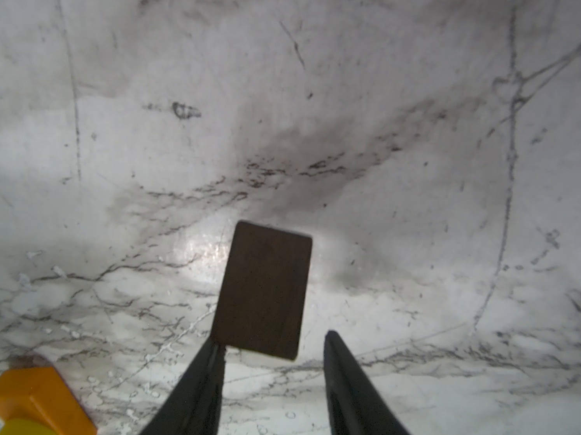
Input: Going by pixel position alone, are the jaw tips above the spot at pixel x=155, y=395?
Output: yep
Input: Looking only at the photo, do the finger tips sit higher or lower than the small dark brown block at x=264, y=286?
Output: lower
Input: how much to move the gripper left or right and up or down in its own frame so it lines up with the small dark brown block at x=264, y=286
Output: left by 0.3 cm, up by 2.2 cm
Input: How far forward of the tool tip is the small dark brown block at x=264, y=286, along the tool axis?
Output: 0.6 cm
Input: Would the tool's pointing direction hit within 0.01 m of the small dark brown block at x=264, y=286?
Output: nope
